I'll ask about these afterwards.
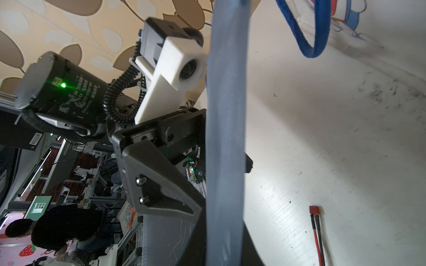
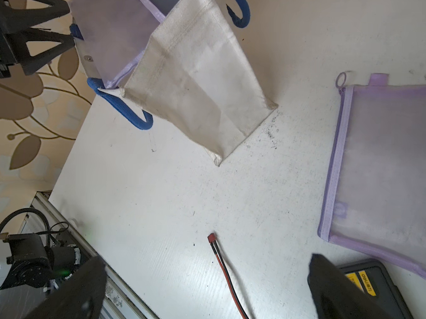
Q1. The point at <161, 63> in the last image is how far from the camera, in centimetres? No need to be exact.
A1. The depth is 24 cm.

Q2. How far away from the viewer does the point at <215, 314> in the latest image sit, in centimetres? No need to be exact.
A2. The point at <215, 314> in the latest image sits about 36 cm away.

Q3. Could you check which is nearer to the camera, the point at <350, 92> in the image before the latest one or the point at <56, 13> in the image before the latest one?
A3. The point at <350, 92> in the image before the latest one.

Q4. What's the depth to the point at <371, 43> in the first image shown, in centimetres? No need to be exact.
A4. I'd estimate 23 cm.

